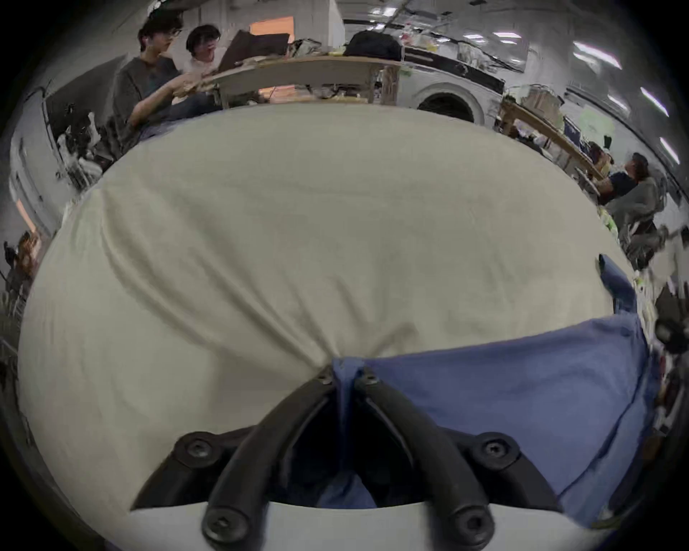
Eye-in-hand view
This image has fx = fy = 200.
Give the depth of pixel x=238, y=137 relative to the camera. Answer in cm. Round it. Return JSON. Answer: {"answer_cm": 26}
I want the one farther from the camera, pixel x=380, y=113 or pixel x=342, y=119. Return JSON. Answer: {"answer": "pixel x=380, y=113"}
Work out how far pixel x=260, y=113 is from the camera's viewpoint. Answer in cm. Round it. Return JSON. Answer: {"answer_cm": 38}
